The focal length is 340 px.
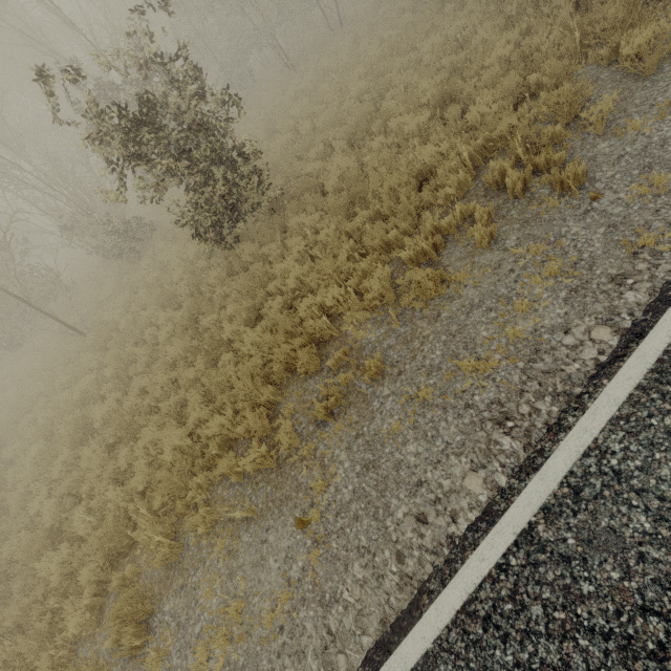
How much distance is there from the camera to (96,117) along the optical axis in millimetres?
5520

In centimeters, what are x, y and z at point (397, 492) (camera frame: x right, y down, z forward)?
(69, 172, 369)

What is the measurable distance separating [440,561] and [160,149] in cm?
830

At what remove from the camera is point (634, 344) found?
3.13 m

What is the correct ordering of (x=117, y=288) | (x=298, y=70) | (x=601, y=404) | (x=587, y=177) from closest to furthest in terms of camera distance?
(x=601, y=404) < (x=587, y=177) < (x=117, y=288) < (x=298, y=70)

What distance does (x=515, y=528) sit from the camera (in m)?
2.85

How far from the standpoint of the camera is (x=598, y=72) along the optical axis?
5625mm

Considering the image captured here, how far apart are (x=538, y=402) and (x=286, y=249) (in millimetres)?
6865

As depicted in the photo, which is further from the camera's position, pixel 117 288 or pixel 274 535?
pixel 117 288

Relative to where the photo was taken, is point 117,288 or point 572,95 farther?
point 117,288

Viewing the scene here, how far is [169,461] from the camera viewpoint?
5.89 m

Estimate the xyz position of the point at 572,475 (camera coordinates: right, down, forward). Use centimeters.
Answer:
(200, 118, 283)

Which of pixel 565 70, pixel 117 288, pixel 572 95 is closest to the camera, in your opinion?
pixel 572 95

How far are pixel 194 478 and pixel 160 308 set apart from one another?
251 inches

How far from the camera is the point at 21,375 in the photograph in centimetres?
1495

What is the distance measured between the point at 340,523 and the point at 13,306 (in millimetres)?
20790

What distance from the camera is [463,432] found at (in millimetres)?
3654

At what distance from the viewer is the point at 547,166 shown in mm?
5055

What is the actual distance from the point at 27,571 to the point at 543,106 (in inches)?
483

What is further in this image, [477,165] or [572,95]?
[477,165]

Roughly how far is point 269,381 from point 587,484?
14.9ft

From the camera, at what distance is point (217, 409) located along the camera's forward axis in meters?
6.39

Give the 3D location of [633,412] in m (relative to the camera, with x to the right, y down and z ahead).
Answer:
(2.52, 0.65, 2.83)
